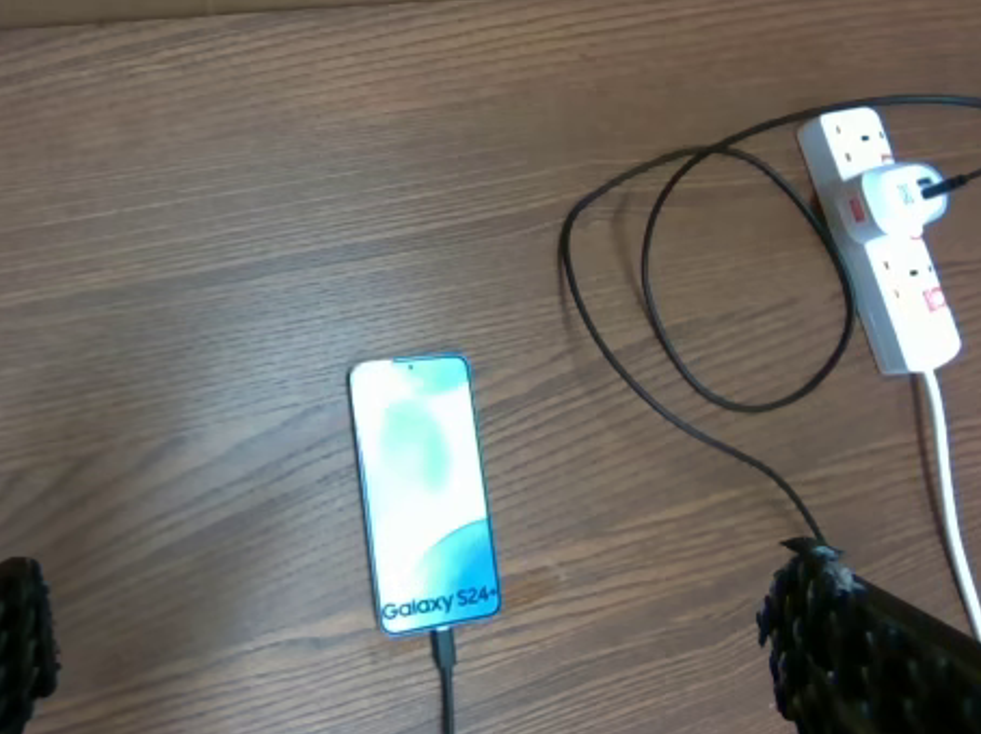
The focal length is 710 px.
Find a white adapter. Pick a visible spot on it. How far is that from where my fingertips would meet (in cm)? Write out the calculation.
Where the fingertips would meet: pixel (383, 597), depth ~ 9.5 cm
White adapter: pixel (876, 208), depth ~ 48.6 cm
Forward = object depth - fingertip depth = 48.6 - 9.5 = 39.1 cm
Right of the fingertips ~ 34.0 cm
Down from the fingertips ~ -13.2 cm
Straight-line distance = sqrt(forward**2 + right**2 + down**2) = sqrt(39.1**2 + 34.0**2 + (-13.2)**2) = 53.5 cm
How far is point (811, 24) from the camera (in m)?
0.57
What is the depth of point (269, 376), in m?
0.41
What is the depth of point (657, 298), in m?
0.49
